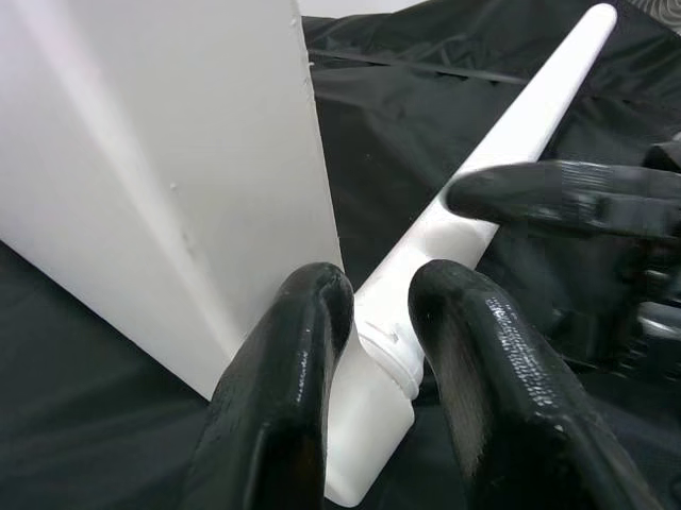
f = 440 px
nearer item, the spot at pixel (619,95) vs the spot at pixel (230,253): The spot at pixel (230,253).
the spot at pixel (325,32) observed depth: 54.0 cm.
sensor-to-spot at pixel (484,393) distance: 6.2 cm.
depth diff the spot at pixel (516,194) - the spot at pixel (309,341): 7.0 cm.
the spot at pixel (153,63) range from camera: 6.4 cm.
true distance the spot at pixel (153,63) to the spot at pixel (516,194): 11.0 cm.
